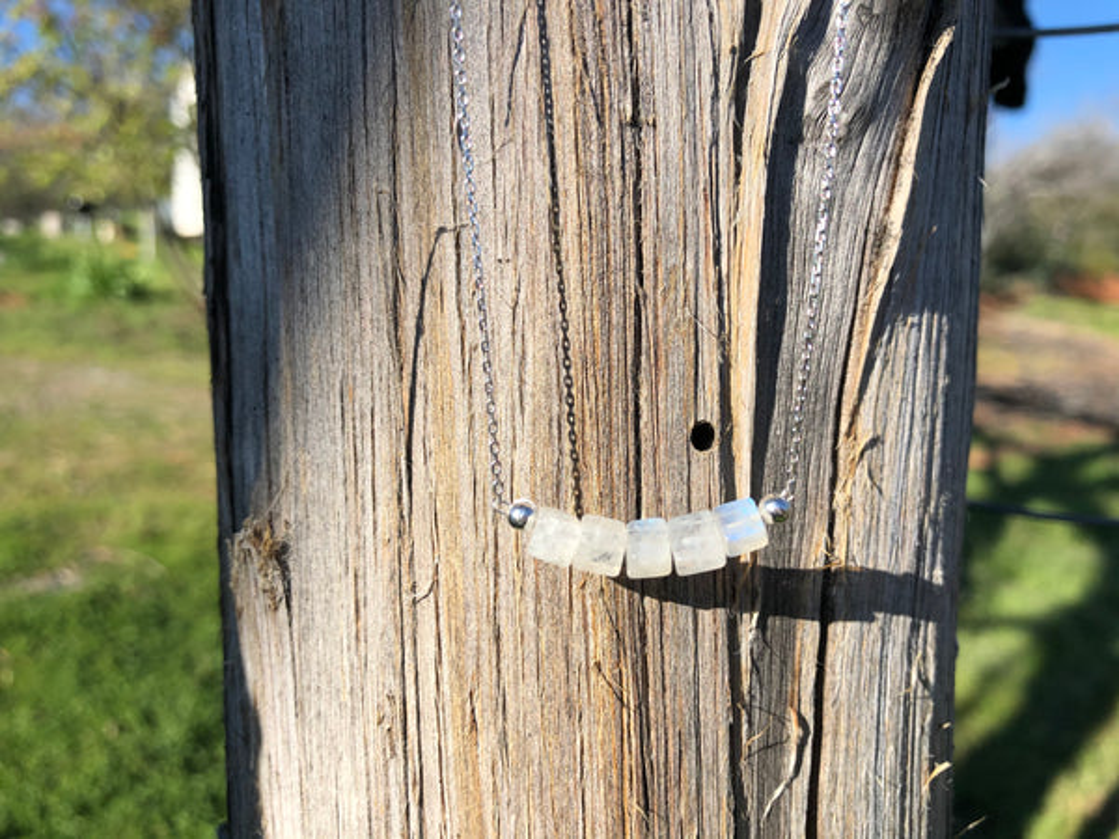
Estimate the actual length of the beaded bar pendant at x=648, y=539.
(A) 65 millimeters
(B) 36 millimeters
(B)

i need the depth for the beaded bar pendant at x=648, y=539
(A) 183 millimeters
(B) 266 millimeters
(A)

